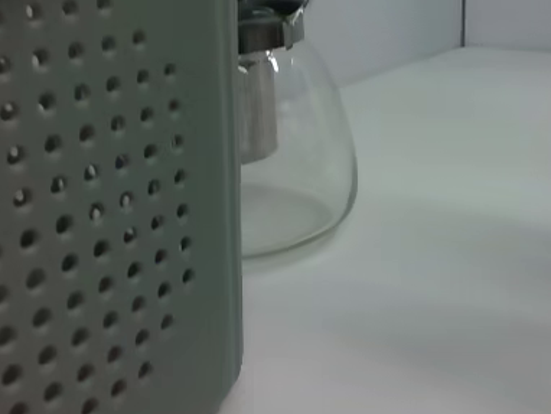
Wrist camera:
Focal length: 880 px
depth of the spot at <436, 319>
(Unit: mm)

354

depth of the spot at <361, 46>
(Unit: mm)

763

depth of the spot at <188, 54>
(Unit: mm)

243

depth of the spot at <245, 72>
(Unit: mm)

393

